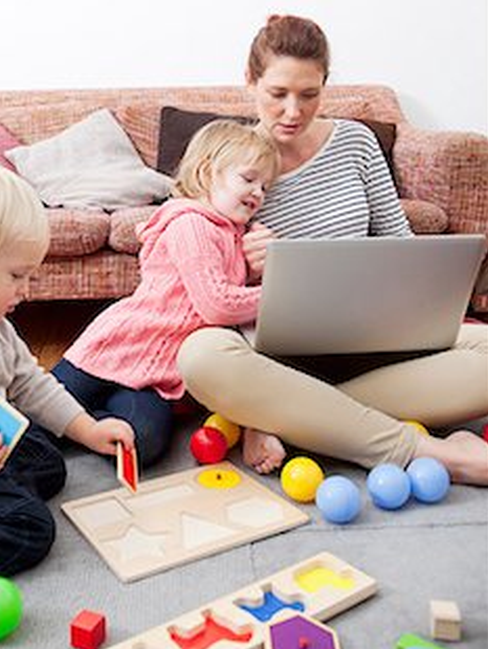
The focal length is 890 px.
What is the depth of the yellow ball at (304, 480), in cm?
135.4
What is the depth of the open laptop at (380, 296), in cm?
141.8
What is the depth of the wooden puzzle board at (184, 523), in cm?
130.3
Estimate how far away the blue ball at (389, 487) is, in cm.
132.0
